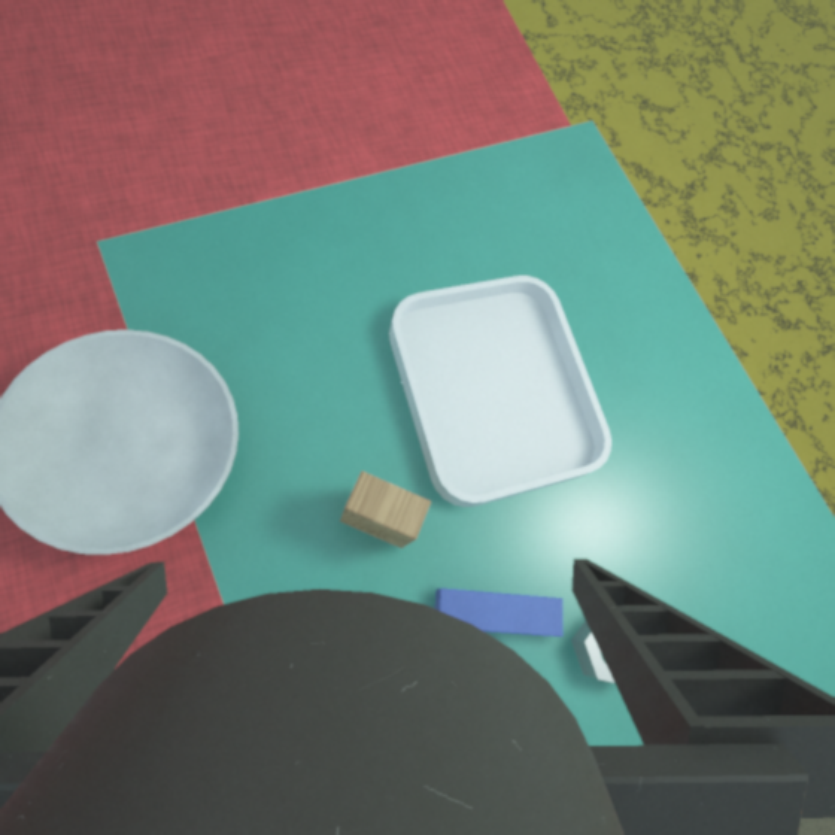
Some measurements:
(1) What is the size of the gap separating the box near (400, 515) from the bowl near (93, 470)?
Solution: 7.2 centimeters
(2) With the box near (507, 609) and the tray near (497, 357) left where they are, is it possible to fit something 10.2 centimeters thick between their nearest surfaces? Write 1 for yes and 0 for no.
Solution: 0
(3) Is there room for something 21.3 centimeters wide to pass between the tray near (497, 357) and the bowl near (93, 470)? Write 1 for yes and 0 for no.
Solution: 0
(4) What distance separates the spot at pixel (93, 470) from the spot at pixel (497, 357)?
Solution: 28.1 centimeters
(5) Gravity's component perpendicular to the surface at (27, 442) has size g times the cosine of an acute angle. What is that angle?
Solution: 42 degrees
